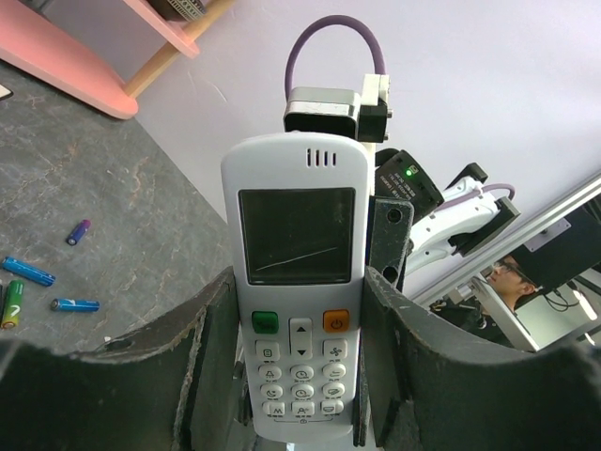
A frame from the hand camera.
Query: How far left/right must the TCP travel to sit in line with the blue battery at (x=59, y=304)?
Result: 221 millimetres left.
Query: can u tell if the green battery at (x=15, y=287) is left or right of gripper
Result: Left.
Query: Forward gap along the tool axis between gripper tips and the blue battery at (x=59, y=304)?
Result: Approximately 79 millimetres.
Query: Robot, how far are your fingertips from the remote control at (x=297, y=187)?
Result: Approximately 46 millimetres.
